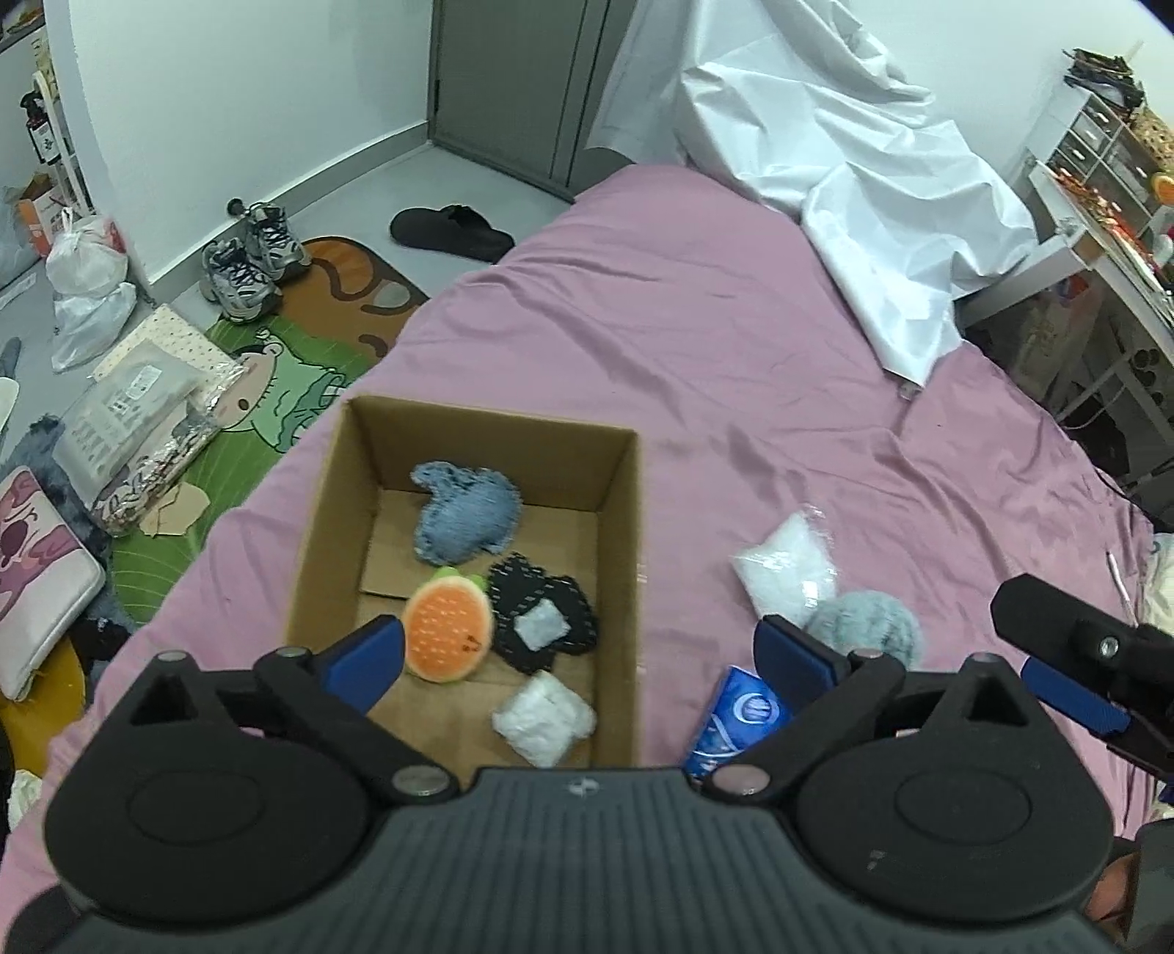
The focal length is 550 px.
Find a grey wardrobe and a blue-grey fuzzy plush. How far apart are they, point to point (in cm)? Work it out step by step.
Grey wardrobe: pixel (519, 71), depth ≈ 102.7 cm
Blue-grey fuzzy plush: pixel (475, 508), depth ≈ 29.0 cm
Difference in the image plane ≈ 102.0 cm
Depth difference = 102.7 - 29.0 = 73.7 cm
Total distance = √(difference in the image plane² + depth difference²) = √(102.0² + 73.7²) = 125.8 cm
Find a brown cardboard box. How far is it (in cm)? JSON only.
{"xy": [577, 475], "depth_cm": 30.0}
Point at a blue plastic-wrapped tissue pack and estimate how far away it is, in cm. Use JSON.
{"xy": [743, 713], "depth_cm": 28.0}
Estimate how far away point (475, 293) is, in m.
0.418
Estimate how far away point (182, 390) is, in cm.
75.0
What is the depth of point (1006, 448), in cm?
44.3
